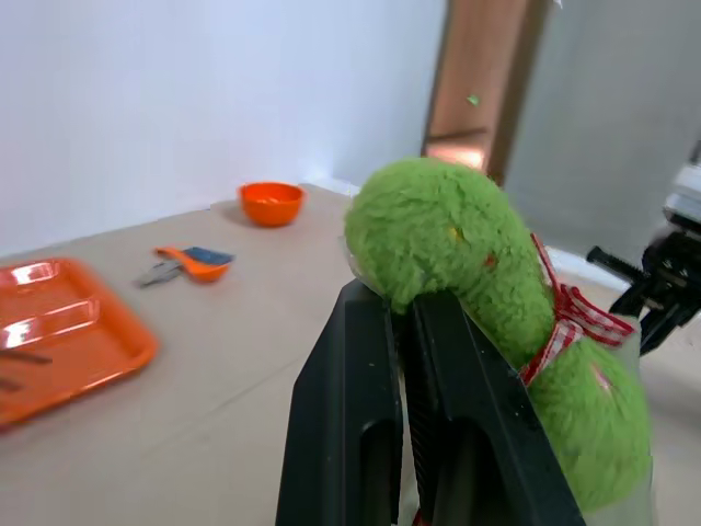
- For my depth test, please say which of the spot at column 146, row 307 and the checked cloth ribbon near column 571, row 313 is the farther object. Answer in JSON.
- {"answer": "spot at column 146, row 307"}
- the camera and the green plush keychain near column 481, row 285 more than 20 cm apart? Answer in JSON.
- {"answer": false}
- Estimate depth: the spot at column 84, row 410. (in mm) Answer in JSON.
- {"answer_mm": 328}
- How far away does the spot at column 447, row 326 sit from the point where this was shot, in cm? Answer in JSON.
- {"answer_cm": 7.5}
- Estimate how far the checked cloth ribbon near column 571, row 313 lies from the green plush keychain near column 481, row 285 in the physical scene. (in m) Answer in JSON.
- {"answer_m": 0.027}
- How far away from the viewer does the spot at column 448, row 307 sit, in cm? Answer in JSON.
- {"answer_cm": 8.1}
